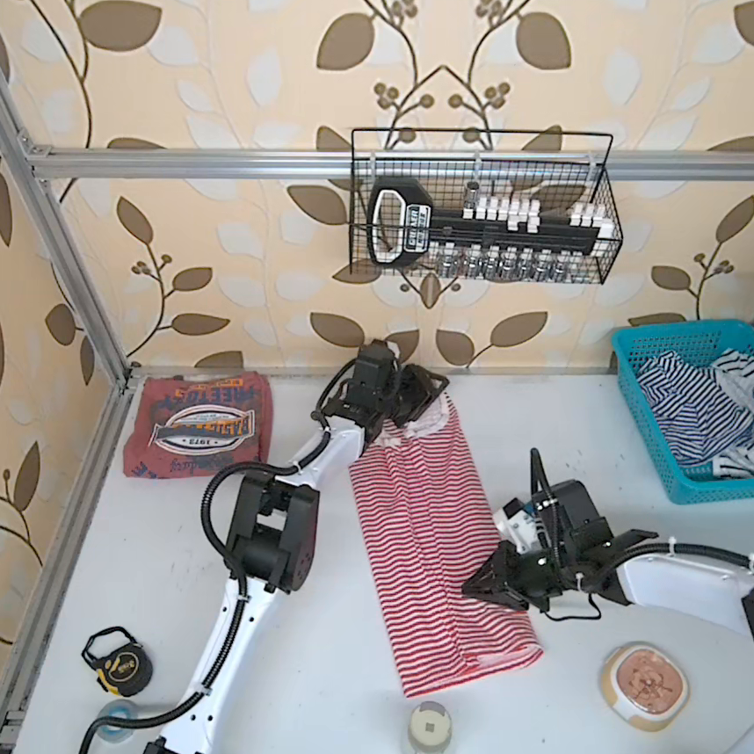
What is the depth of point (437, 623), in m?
0.912
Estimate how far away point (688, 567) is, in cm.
59.4
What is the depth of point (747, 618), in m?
0.499
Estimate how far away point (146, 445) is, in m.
1.074
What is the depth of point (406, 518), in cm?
101.4
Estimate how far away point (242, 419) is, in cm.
112.0
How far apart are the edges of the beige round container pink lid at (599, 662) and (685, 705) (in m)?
0.110
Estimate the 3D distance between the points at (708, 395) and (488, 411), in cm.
38.4
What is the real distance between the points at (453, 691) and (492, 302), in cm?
64.7
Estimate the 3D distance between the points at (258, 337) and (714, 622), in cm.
89.7
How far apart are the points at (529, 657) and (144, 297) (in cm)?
86.4
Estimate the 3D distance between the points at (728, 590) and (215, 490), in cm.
48.6
